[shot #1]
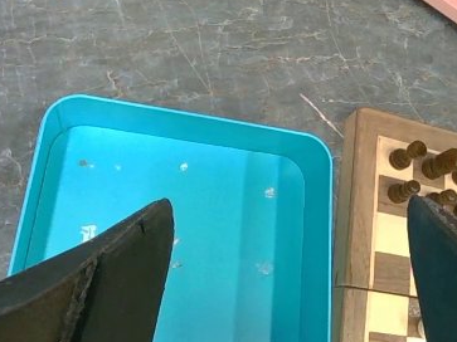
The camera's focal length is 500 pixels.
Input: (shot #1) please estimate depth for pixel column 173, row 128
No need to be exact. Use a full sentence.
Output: Measured from the camera, pixel column 173, row 128 is 35 cm away.
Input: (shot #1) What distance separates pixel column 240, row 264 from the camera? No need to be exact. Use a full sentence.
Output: Looking through the camera, pixel column 240, row 264 is about 35 cm away.
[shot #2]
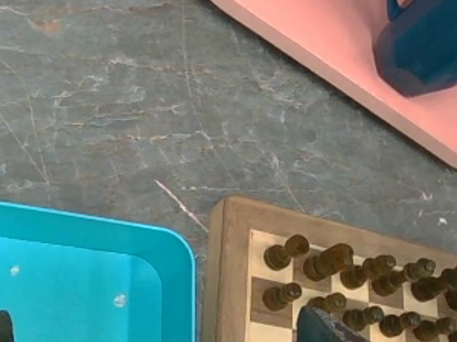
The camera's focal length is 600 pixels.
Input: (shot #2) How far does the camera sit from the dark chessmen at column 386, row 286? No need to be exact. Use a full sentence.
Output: The depth of the dark chessmen at column 386, row 286 is 42 cm.
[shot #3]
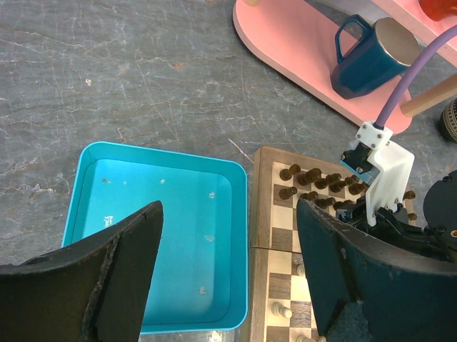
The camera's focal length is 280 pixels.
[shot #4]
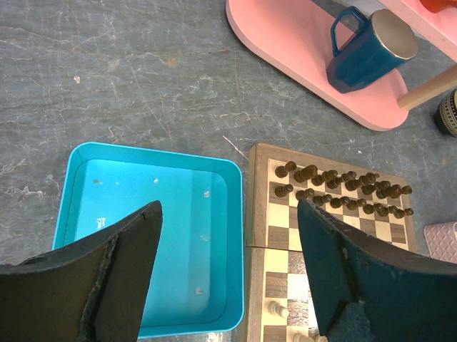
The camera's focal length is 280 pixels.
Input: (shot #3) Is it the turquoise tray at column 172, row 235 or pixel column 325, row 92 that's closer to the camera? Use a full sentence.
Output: Weighing the turquoise tray at column 172, row 235 against pixel column 325, row 92 for camera distance, the nearer is the turquoise tray at column 172, row 235.
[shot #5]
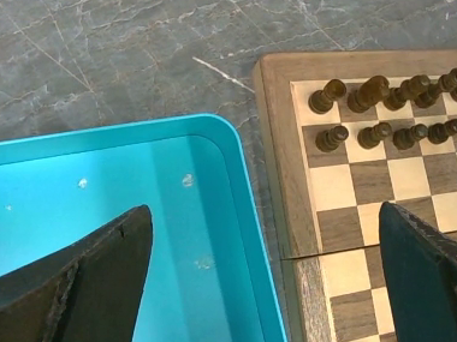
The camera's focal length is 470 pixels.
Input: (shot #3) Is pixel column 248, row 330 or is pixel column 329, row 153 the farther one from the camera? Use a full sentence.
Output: Of pixel column 248, row 330 and pixel column 329, row 153, the camera is farther from pixel column 329, row 153.
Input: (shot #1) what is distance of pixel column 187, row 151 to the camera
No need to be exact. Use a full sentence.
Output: Looking through the camera, pixel column 187, row 151 is about 37 cm away.
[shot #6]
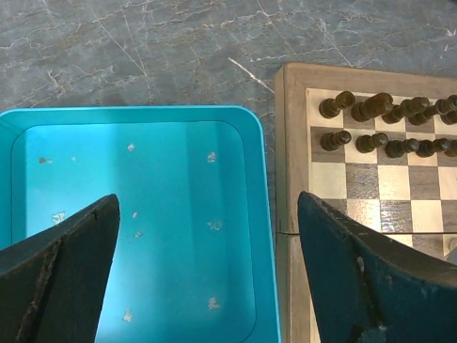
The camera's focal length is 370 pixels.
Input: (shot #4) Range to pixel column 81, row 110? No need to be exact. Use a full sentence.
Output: Pixel column 81, row 110 is at a depth of 34 cm.
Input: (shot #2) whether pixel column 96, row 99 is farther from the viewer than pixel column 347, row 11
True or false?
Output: false
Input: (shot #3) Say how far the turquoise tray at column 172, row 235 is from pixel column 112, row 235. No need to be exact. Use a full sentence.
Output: From the turquoise tray at column 172, row 235 to pixel column 112, row 235 it is 25 cm.
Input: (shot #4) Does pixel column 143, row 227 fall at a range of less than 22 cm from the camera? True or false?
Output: true
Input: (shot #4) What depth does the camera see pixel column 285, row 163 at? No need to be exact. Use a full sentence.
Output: The estimated depth of pixel column 285, row 163 from the camera is 40 cm.
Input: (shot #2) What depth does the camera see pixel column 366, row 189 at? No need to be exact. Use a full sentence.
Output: The range from the camera to pixel column 366, row 189 is 49 cm.
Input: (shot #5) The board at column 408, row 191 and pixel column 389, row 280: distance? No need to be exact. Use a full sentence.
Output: The estimated distance from pixel column 389, row 280 to the board at column 408, row 191 is 21 cm.
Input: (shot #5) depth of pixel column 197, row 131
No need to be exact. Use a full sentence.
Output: The camera's distance to pixel column 197, row 131 comes out to 31 cm.
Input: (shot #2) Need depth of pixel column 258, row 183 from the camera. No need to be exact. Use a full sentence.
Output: The estimated depth of pixel column 258, row 183 from the camera is 45 cm.
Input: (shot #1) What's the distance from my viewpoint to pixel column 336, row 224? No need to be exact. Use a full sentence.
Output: From the lens, pixel column 336, row 224 is about 37 cm away.
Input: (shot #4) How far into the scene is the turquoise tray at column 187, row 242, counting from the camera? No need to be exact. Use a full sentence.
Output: The picture puts the turquoise tray at column 187, row 242 at a depth of 34 cm.
